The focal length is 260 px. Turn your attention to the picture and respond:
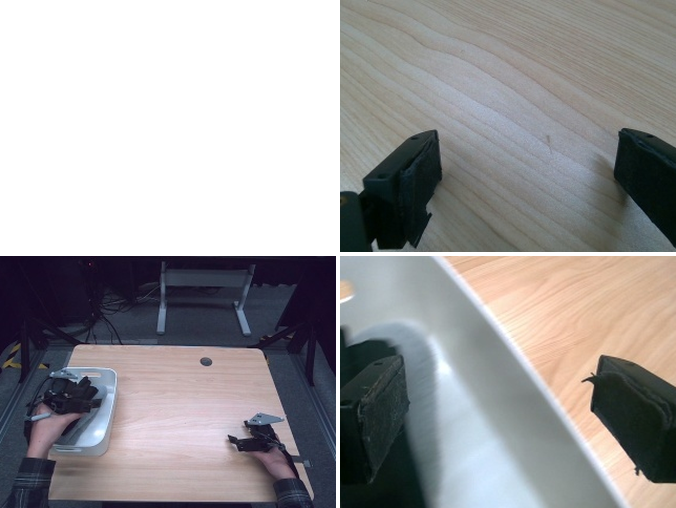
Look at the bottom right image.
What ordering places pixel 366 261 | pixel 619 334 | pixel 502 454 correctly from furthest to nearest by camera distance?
pixel 619 334
pixel 502 454
pixel 366 261

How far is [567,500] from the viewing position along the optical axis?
0.661 feet

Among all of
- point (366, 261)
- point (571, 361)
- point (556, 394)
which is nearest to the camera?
point (366, 261)

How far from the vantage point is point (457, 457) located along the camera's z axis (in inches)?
8.70

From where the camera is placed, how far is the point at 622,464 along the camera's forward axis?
0.258 m

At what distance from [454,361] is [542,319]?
12.1cm

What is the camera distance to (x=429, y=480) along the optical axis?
8.23 inches

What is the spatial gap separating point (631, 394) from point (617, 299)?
0.306 meters

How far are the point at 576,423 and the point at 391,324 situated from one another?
8.13 inches

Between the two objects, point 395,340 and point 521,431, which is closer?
point 521,431

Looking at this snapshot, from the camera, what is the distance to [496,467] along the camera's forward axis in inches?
8.87

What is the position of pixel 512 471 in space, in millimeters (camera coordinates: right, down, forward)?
(4, 78, 227)

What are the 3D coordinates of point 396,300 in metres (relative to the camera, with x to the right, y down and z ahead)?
(-0.101, -0.074, 0.223)

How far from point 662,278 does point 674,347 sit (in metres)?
0.122

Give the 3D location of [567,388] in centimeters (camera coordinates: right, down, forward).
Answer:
(6.1, 0.7, 27.8)

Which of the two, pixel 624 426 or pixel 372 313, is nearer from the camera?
pixel 624 426

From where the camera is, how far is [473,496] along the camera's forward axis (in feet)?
0.696

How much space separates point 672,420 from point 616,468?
8.13 inches

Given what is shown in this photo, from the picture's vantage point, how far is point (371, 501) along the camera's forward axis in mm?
174

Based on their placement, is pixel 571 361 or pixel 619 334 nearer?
pixel 571 361

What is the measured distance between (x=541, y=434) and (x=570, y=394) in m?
0.096

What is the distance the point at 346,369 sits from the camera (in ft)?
0.673

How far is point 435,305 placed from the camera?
0.733 feet
